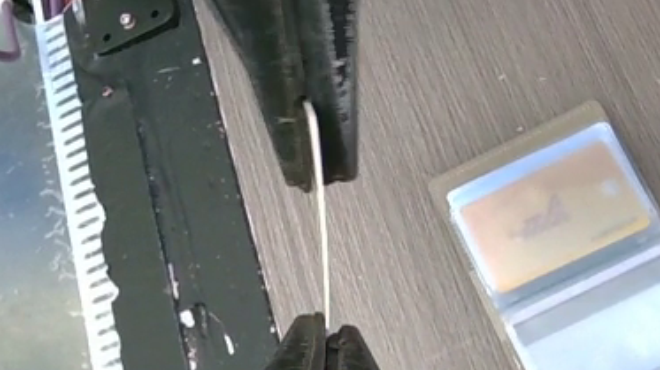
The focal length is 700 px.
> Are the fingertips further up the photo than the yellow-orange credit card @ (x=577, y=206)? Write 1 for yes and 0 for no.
0
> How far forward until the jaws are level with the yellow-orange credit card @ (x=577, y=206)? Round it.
17 centimeters
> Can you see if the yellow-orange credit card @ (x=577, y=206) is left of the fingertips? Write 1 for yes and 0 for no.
0
